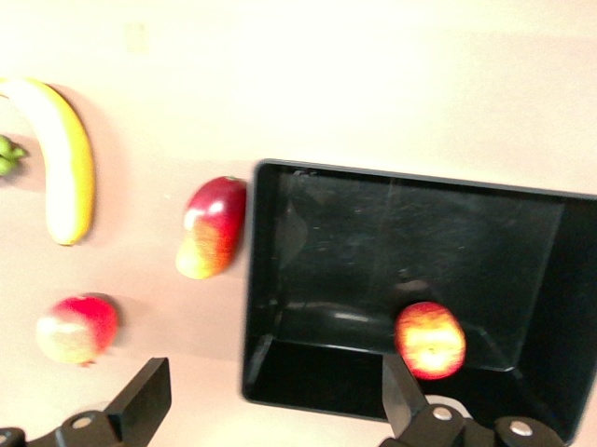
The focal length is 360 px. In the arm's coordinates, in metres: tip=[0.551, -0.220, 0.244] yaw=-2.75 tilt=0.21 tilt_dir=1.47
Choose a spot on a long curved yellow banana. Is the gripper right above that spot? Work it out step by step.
Long curved yellow banana: pixel (59, 129)
Spot straight below the gripper: (314, 222)
Offset right in the picture ≈ -0.263 m
Offset up in the picture ≈ 0.107 m
Picture right, in the arm's axes = (cos(yaw), sin(yaw)) = (cos(-2.75), sin(-2.75)) = (-0.924, -0.382)
Picture up, in the arm's axes = (-sin(yaw), cos(yaw)) = (0.382, -0.924)
Move = offset right * picture right + offset up * picture up = -0.263 * (-0.924, -0.382) + 0.107 * (0.382, -0.924) = (0.284, 0.002) m
Target = tip + move = (0.551, -0.220) + (0.284, 0.002) = (0.835, -0.218) m
Length of the move = sqrt(0.284^2 + 0.002^2) = 0.284 m
Lined up (within 0.02 m)? 0.284 >= 0.02, so no
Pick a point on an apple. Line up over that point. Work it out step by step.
Apple: pixel (430, 340)
Spot straight below the gripper: (314, 222)
Offset right in the picture ≈ 0.119 m
Offset up in the picture ≈ -0.104 m
Picture right, in the arm's axes = (cos(yaw), sin(yaw)) = (cos(-2.75), sin(-2.75)) = (-0.924, -0.382)
Picture up, in the arm's axes = (-sin(yaw), cos(yaw)) = (0.382, -0.924)
Move = offset right * picture right + offset up * picture up = 0.119 * (-0.924, -0.382) + (-0.104) * (0.382, -0.924) = (-0.150, 0.051) m
Target = tip + move = (0.551, -0.220) + (-0.150, 0.051) = (0.401, -0.169) m
Length of the move = sqrt((-0.150)^2 + 0.051^2) = 0.158 m
Lined up before the move (within 0.02 m)? 0.158 >= 0.02, so no
